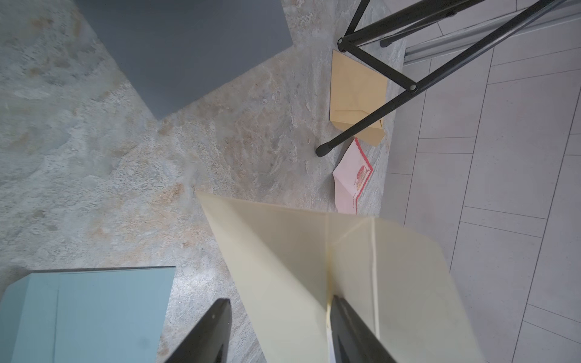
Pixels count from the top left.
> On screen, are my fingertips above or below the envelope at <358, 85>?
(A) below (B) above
(A) below
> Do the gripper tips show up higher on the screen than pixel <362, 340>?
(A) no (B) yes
(B) yes
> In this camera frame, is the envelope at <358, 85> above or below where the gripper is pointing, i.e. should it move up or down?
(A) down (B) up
(B) up
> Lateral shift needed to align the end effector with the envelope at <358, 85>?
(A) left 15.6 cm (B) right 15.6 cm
(B) right 15.6 cm
